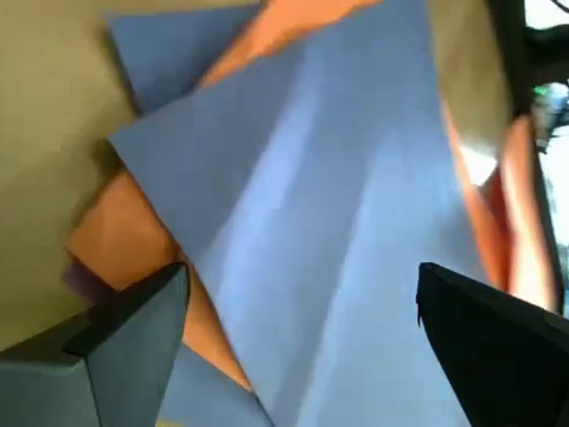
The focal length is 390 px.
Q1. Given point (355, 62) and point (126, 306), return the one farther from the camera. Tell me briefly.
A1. Probably point (355, 62).

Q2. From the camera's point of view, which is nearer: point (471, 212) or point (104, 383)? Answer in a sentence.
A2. It looks like point (104, 383) is nearer.

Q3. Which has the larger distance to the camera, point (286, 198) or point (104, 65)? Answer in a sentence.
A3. Point (286, 198) is the more distant one.

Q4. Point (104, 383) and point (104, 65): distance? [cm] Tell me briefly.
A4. Roughly 7.9 cm.

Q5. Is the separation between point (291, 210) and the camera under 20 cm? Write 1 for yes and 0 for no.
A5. 1

